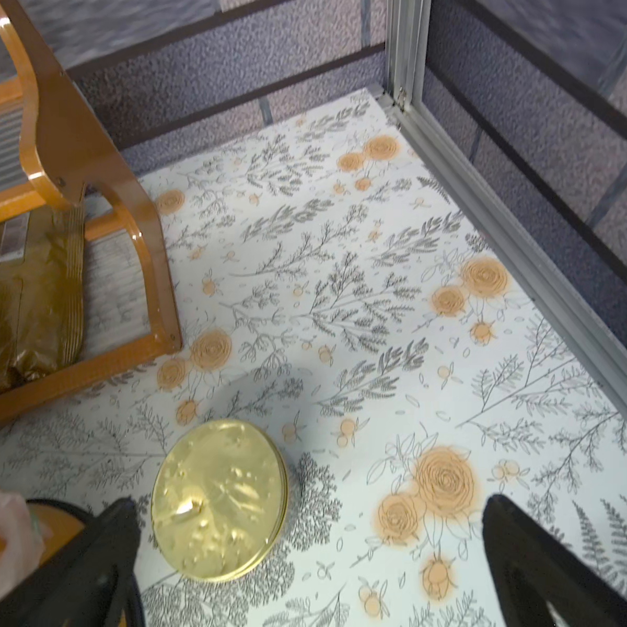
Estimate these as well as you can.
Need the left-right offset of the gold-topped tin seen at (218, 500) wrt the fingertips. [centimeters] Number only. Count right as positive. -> -5
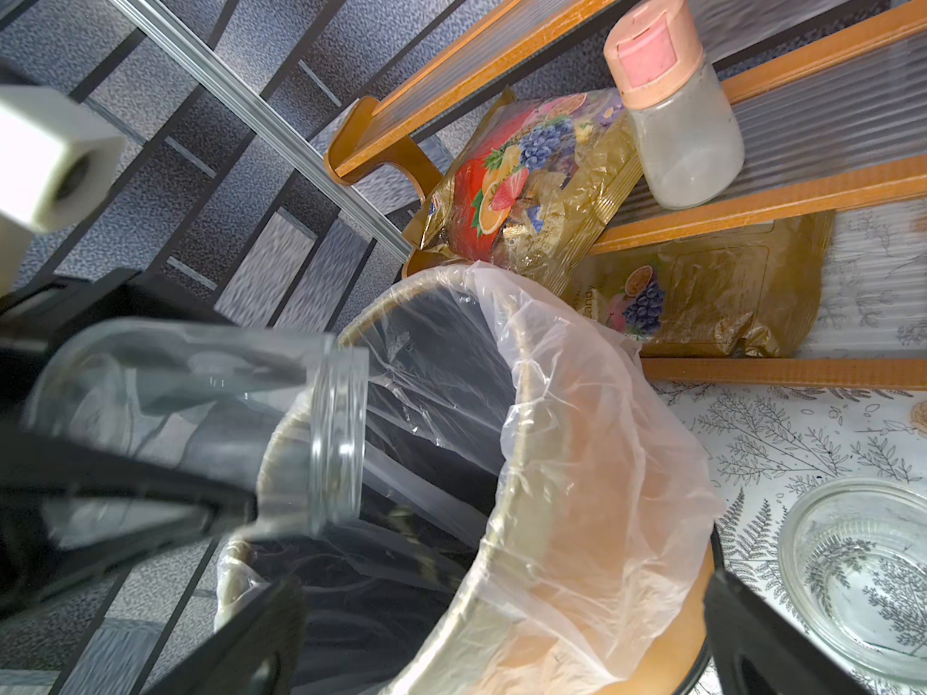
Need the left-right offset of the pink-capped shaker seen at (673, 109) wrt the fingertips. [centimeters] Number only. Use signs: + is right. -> 10
